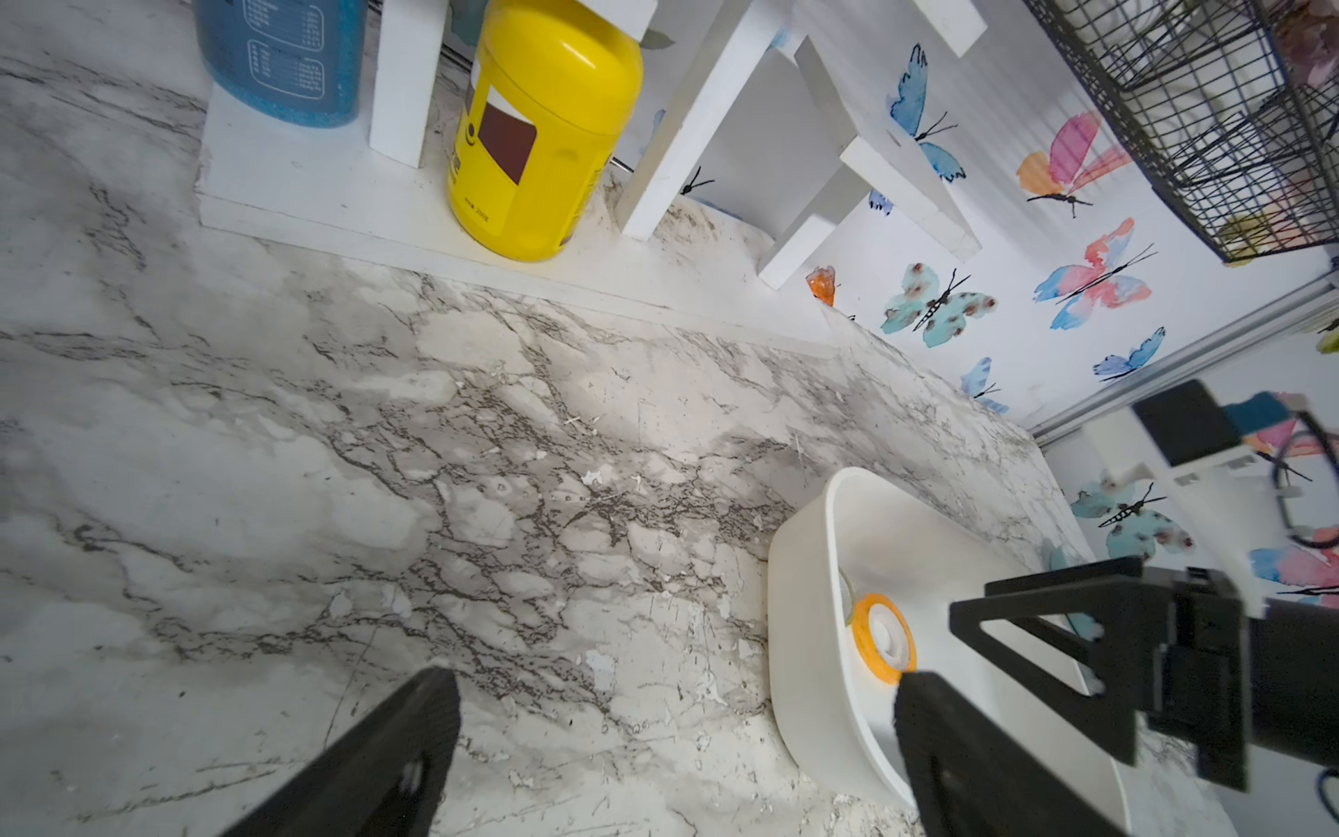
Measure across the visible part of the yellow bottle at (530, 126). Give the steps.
Physical size ~ 7.1 cm
Edges: (464, 110), (614, 146)
Apparent size = sqrt((614 - 464)**2 + (146 - 110)**2) = 154 px
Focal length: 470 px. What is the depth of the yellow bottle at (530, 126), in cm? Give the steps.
Depth = focal length * physical size / apparent size = 470 * 7.1 / 154 = 21.7 cm
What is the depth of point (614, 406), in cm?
28.9
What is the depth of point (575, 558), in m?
0.229
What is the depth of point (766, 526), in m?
0.314
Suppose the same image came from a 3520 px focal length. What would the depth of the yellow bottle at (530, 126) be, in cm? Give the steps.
Depth = focal length * physical size / apparent size = 3520 * 7.1 / 154 = 162.3 cm
